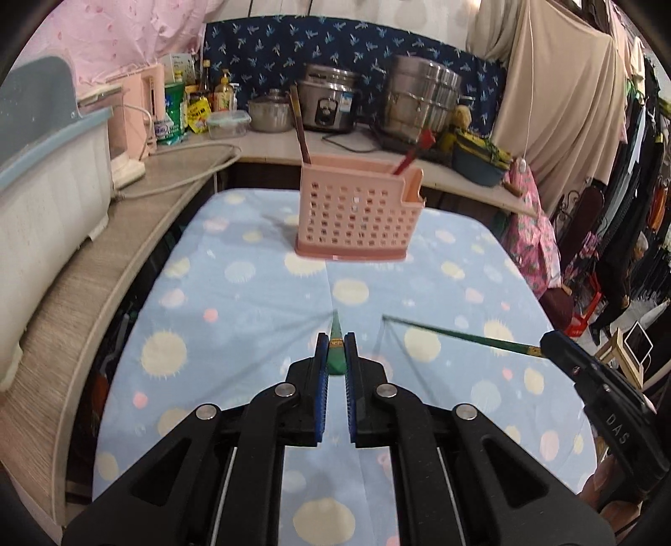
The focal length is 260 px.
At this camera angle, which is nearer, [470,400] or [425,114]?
[470,400]

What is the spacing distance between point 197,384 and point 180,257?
0.21 m

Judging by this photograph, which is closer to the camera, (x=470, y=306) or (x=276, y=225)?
(x=470, y=306)

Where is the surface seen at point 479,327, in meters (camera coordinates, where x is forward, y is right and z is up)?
(0.338, 0.213, -0.082)

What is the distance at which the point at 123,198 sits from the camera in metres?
0.33

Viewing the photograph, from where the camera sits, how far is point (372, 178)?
316 millimetres

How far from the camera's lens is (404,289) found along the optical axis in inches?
14.78

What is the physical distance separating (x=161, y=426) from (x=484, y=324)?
0.44m

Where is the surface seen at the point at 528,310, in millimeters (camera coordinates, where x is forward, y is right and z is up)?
(382, 358, -71)

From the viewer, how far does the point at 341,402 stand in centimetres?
24.1

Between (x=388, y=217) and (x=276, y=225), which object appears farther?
(x=276, y=225)

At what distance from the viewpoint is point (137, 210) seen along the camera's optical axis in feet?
1.04

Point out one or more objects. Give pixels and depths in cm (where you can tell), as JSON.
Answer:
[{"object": "pink utensil holder", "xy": [359, 212], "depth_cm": 35.1}, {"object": "counter", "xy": [105, 261]}, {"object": "dotted tablecloth", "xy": [235, 319], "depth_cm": 29.2}, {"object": "white bin", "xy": [46, 202]}]

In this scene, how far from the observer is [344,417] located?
229 mm

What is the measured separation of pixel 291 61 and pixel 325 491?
132.6 centimetres

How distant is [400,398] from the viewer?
0.220ft

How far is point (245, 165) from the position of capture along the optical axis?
680 millimetres

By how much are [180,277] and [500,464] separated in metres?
0.39
